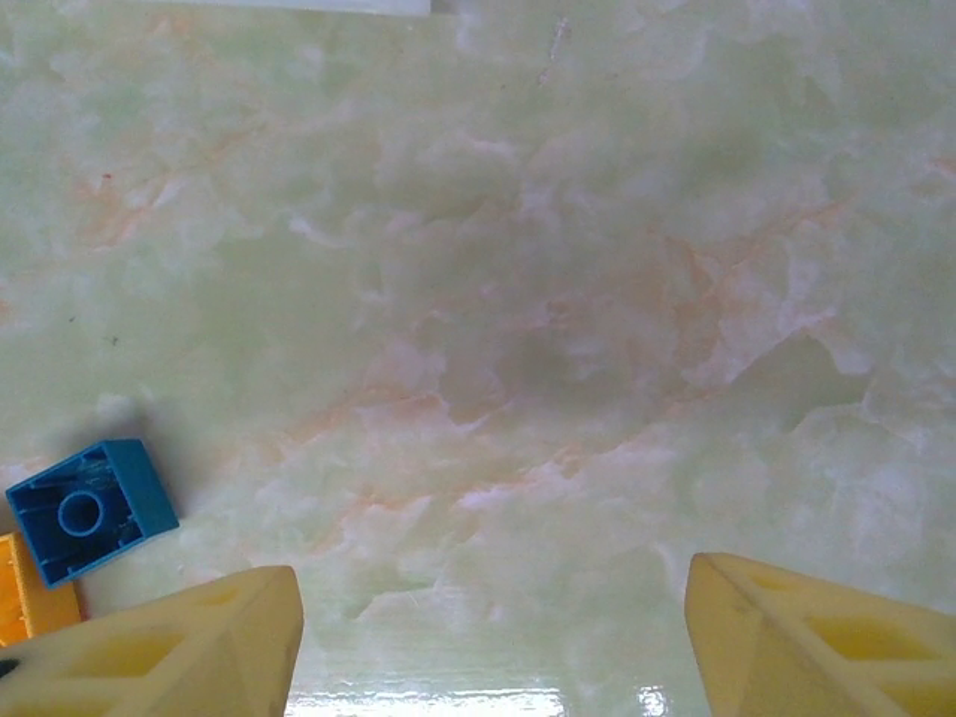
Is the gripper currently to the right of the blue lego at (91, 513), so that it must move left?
Yes.
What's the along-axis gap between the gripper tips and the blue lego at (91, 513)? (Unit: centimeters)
6.9 centimeters.
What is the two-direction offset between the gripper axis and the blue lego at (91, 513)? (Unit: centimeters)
12.0 centimeters to the left; 4.3 centimeters down.
